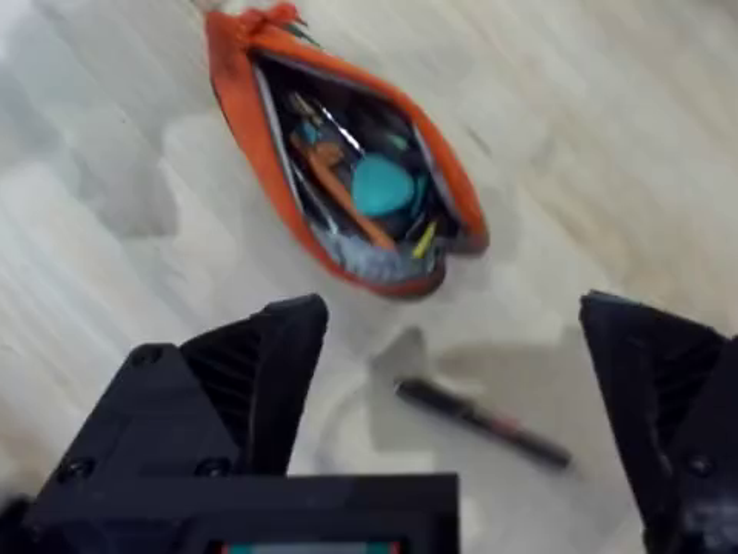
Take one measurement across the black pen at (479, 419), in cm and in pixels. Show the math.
Physical span ≈ 13.1 cm
Edge pixels: (397, 382), (570, 461)
Span in pixels = √((570 − 397)² + (461 − 382)²) = 190 px
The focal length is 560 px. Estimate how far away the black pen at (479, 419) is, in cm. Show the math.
Distance = focal length × physical span ÷ span in pixels = 560 × 13.1 ÷ 190 = 38.6 cm
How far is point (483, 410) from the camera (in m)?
0.398
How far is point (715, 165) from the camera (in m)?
0.416
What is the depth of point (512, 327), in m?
0.403
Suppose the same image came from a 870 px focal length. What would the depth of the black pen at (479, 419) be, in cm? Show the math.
Distance = focal length × physical span ÷ span in pixels = 870 × 13.1 ÷ 190 = 60.0 cm
